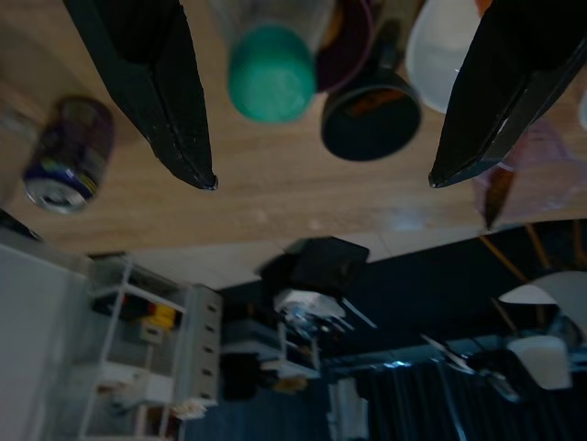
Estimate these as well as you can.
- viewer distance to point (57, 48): 34.8 centimeters
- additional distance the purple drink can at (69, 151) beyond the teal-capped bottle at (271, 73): 24.4 centimeters
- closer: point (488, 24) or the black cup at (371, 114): point (488, 24)
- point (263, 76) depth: 12.5 centimeters
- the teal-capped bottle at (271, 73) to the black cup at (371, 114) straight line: 27.3 centimeters
